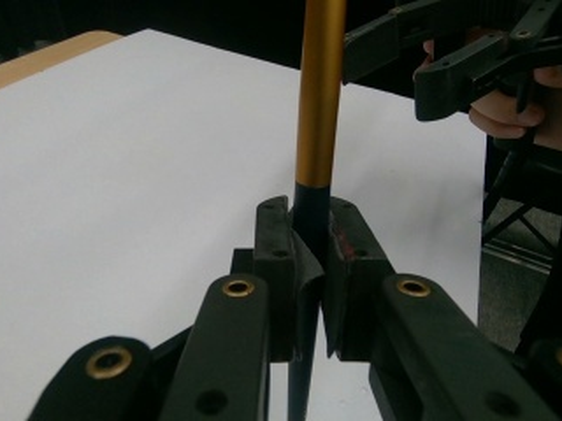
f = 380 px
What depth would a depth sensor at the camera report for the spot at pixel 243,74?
49.1 centimeters.

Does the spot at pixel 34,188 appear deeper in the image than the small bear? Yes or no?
Not visible.

